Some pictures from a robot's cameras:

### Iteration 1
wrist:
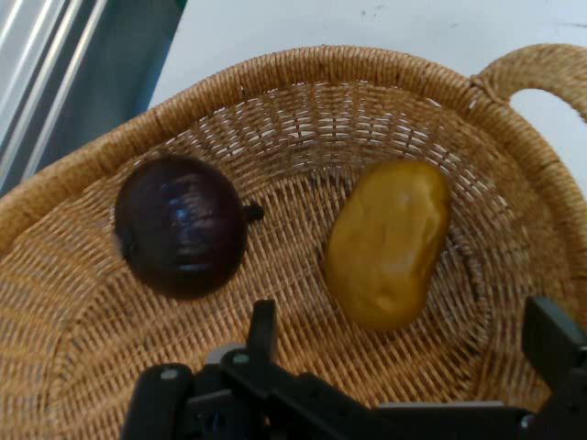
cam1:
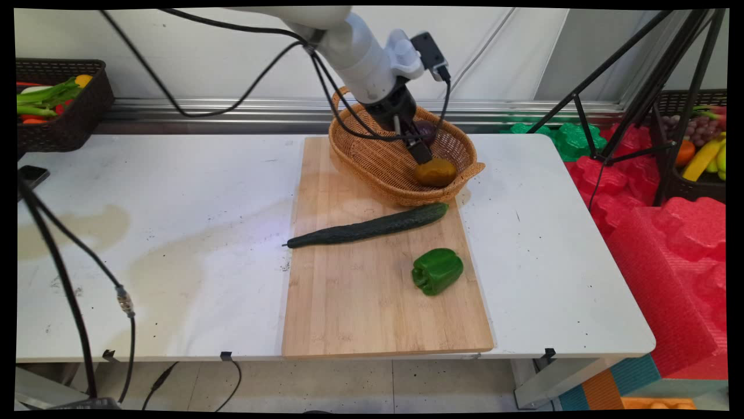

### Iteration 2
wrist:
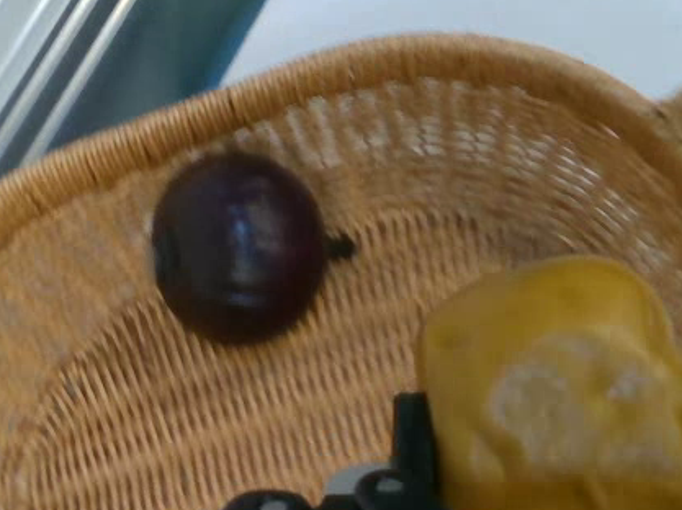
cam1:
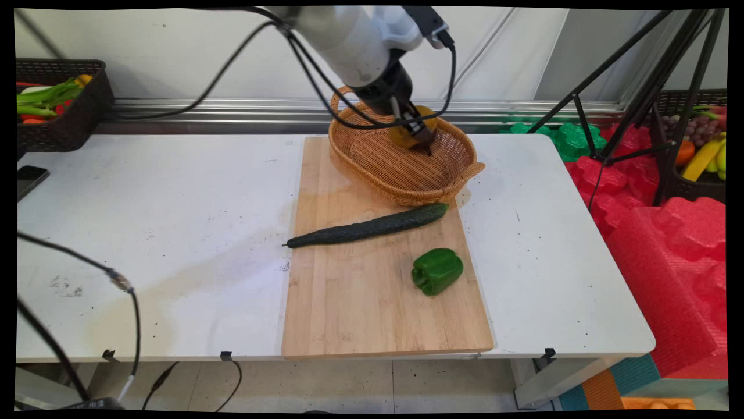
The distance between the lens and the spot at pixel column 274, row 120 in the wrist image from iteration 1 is 33 cm.
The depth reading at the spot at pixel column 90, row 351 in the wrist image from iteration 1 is 35 cm.
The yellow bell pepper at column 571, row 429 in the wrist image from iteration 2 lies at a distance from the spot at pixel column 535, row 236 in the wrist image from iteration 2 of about 28 cm.
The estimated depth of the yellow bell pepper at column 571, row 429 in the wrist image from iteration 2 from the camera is 15 cm.
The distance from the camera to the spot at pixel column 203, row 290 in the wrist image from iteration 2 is 38 cm.
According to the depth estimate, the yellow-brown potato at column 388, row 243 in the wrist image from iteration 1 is 28 cm from the camera.
